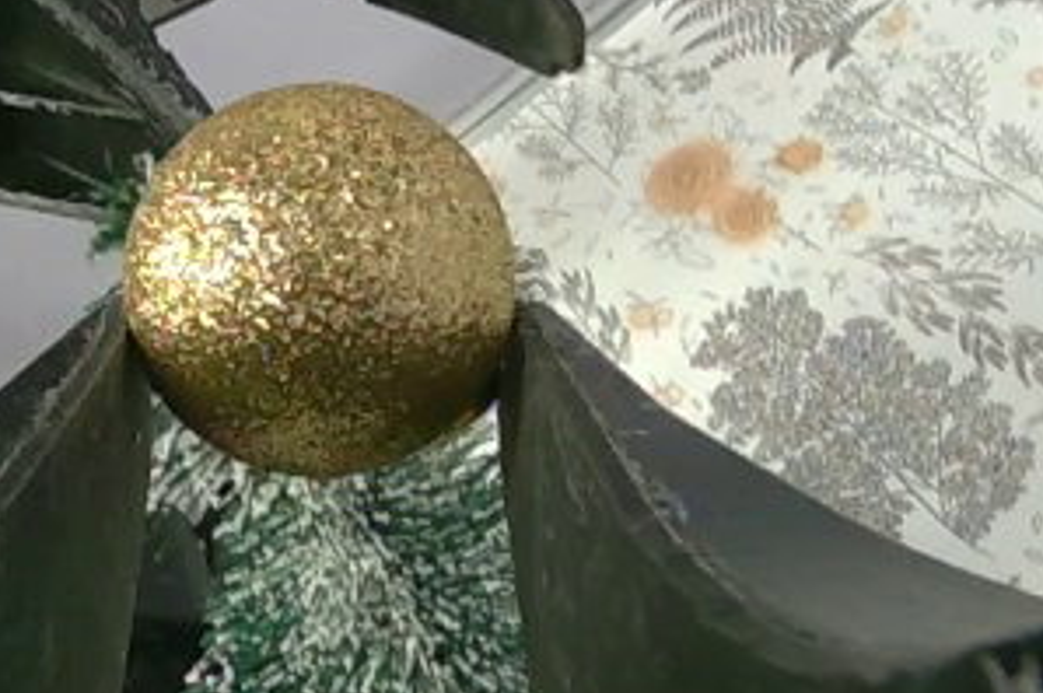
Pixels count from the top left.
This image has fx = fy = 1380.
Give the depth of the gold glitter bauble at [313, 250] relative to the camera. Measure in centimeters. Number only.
11.7
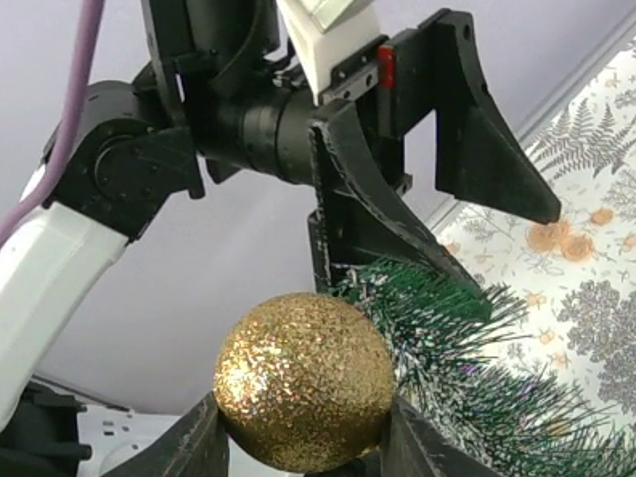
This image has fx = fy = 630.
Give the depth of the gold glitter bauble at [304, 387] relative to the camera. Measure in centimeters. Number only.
11.8
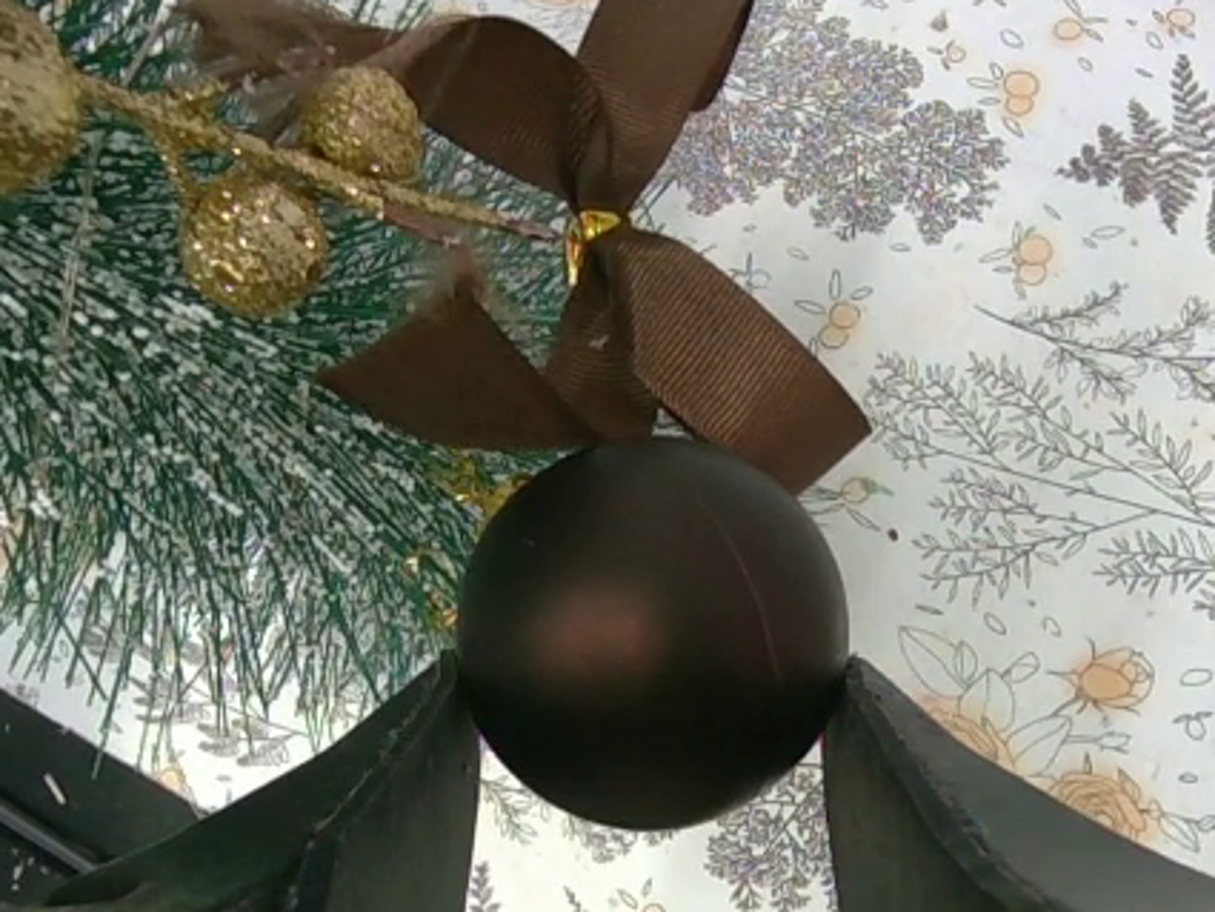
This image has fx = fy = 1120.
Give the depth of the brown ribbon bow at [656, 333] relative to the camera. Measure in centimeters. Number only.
15.1
